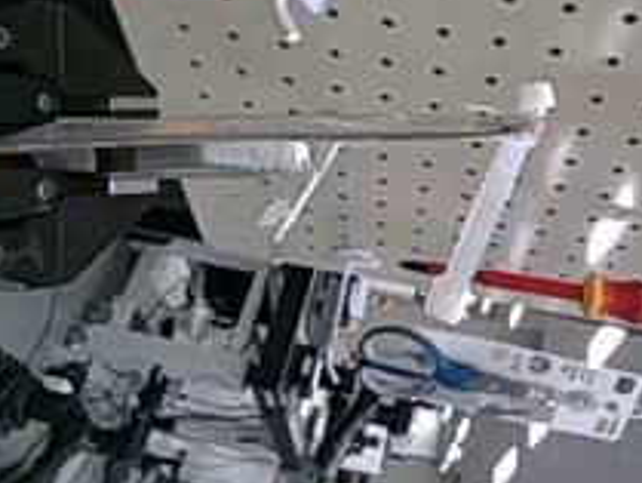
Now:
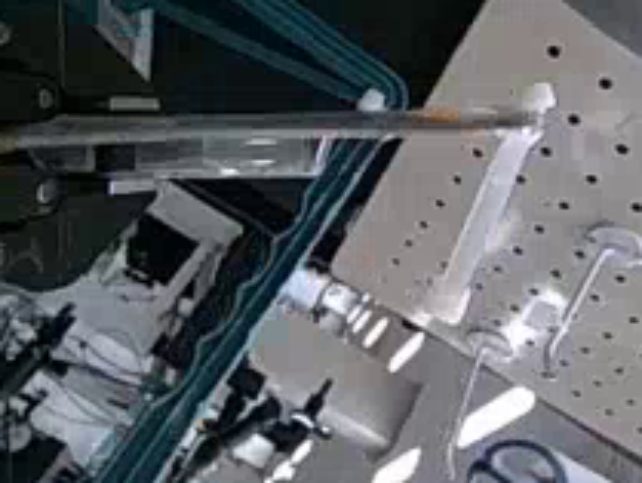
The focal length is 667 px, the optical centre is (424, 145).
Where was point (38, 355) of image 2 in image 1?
[145, 418]
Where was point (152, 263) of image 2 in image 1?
[230, 305]
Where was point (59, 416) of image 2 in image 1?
[203, 468]
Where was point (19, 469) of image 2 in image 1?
out of view
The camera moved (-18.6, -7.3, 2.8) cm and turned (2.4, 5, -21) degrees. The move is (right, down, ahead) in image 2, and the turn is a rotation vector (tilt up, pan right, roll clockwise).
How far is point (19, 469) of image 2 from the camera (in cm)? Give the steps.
In image 1: out of view, so can't triangulate
Depth ≈ 309.0 cm
